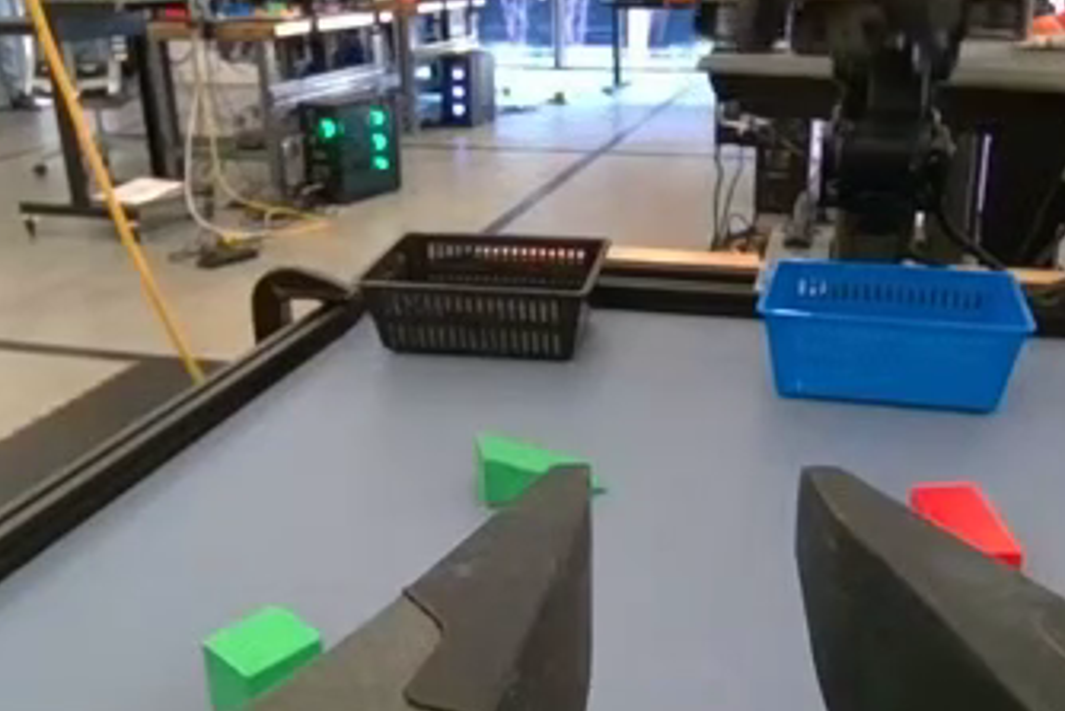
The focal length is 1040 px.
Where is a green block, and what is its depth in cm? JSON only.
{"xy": [263, 648], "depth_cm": 34.3}
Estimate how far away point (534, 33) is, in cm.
572.8
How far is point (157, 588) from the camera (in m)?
0.43
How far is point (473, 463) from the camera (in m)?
0.54
